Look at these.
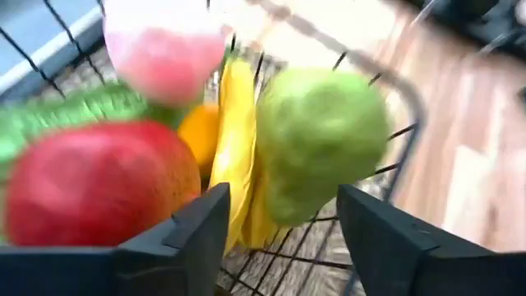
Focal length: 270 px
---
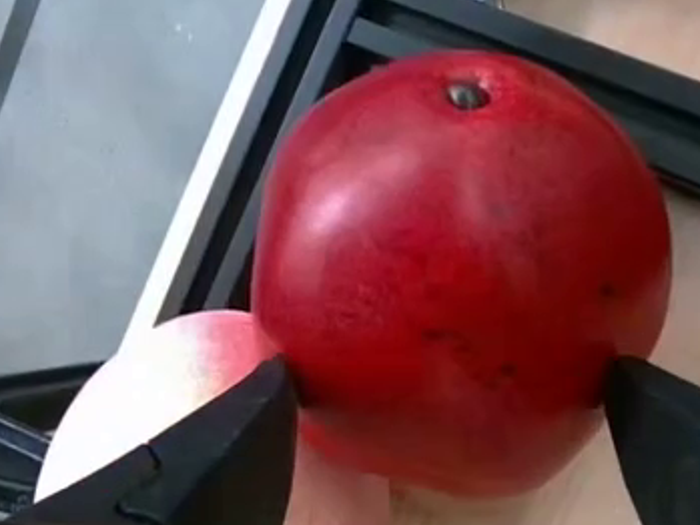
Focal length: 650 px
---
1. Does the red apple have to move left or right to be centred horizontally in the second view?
Left.
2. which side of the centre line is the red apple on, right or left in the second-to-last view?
Left.
